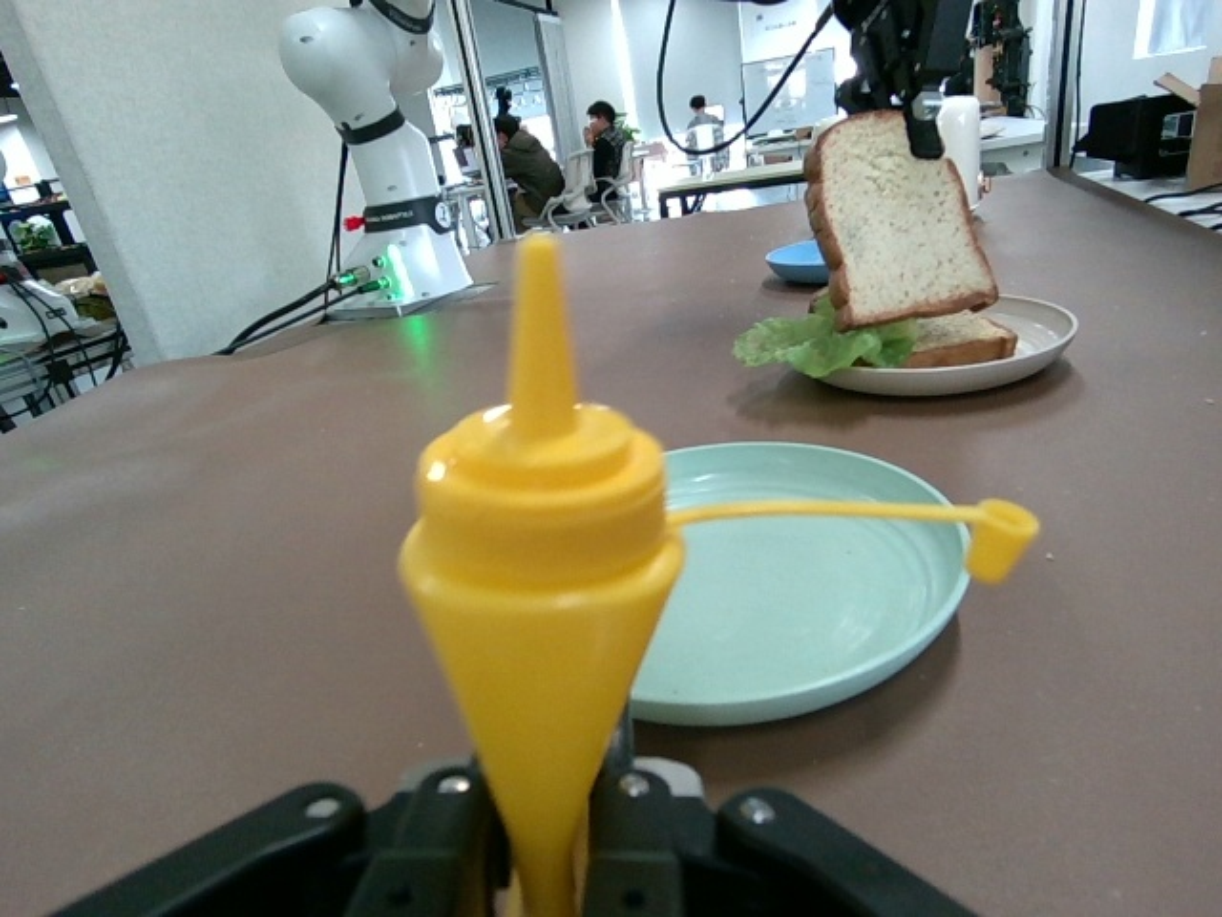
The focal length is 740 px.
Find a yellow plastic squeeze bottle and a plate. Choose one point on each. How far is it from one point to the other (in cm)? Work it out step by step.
Yellow plastic squeeze bottle: at (541, 558), depth ≈ 9.4 cm
Plate: at (795, 612), depth ≈ 28.9 cm
Gap in the image plane ≈ 9.2 cm
Depth gap = 28.9 − 9.4 = 19.5 cm
Straight-line distance = √(gap in the image plane² + depth gap²) = √(9.2² + 19.5²) = 21.6 cm
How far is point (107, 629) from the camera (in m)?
0.37
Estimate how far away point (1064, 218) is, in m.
0.95
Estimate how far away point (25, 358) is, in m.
1.34
